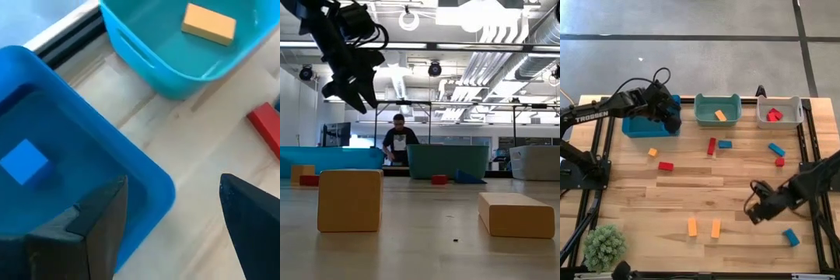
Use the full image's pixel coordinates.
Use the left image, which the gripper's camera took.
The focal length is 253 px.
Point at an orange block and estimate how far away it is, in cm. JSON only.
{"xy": [211, 22], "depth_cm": 29.4}
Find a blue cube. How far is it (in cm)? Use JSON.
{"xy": [22, 162], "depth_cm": 21.7}
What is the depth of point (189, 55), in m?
0.298
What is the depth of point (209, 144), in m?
0.278
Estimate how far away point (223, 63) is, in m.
0.298
